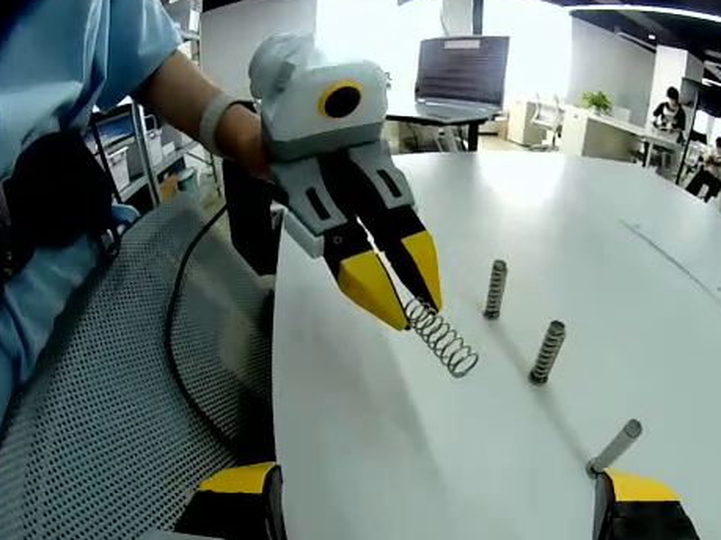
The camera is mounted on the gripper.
> Let me know the depth of the spot at (464, 459).
A) 364 millimetres
B) 718 millimetres
C) 93 millimetres
D) 184 millimetres
D) 184 millimetres
> Say which is nearer to the lens: the spot at (624, 231) or the spot at (632, 176).
A) the spot at (632, 176)
B) the spot at (624, 231)
B) the spot at (624, 231)
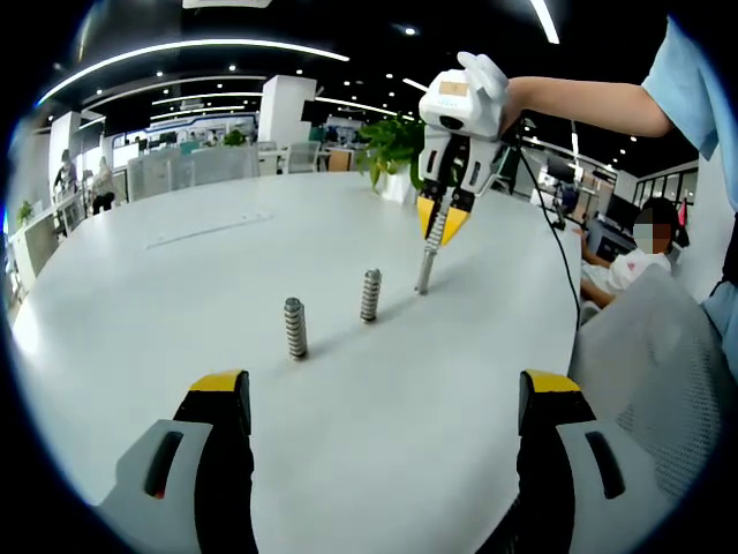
> Let me know the depth of the spot at (277, 111).
A) 8449 millimetres
B) 847 millimetres
C) 3926 millimetres
D) 1824 millimetres
C) 3926 millimetres
> Say which is nearer to the lens: the spot at (364, 398) or the spot at (577, 367).
A) the spot at (577, 367)
B) the spot at (364, 398)
B) the spot at (364, 398)
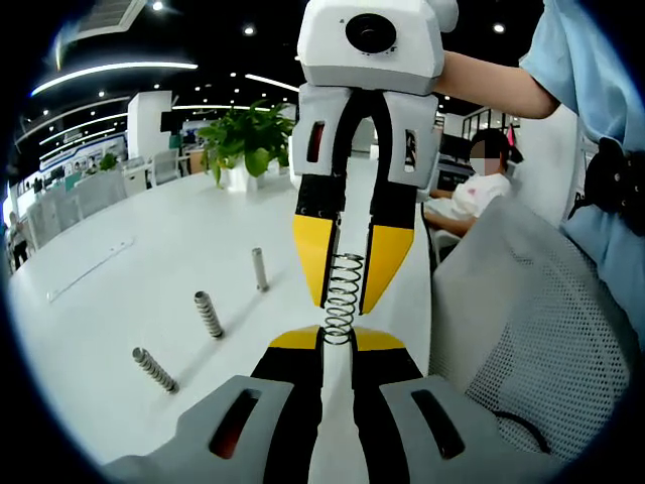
> Let me know the depth of the bare pin at (260, 268).
A) 98 millimetres
B) 380 millimetres
C) 242 millimetres
D) 153 millimetres
C) 242 millimetres
> Say which is nearer to the lens: the spot at (222, 111) or the spot at (305, 340).
A) the spot at (222, 111)
B) the spot at (305, 340)
B) the spot at (305, 340)
